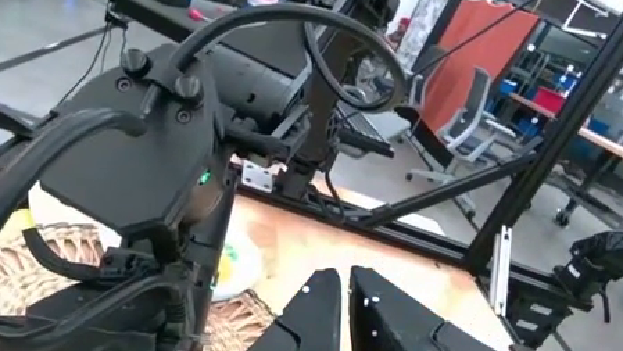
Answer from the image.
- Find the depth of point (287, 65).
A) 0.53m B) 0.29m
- B
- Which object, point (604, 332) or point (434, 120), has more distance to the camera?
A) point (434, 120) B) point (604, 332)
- A
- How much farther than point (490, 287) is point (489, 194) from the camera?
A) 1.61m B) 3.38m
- B
